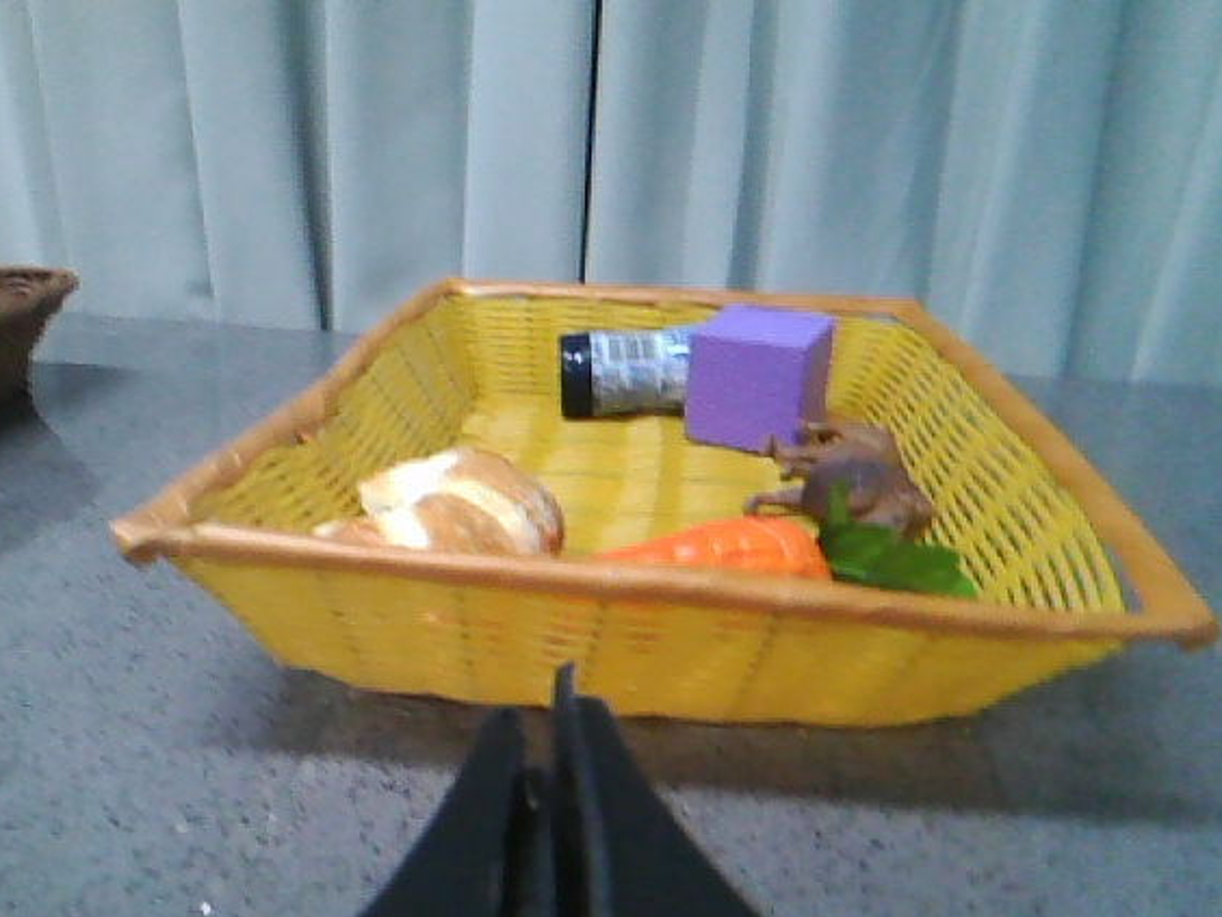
> Which of the purple block at 761,358 or the carrot could the wrist camera touch with a shorter straight move?
1: the carrot
2: the purple block
1
> Does a band rising from the image's bottom edge touch the carrot before it touches the purple block at 761,358?
1: yes
2: no
1
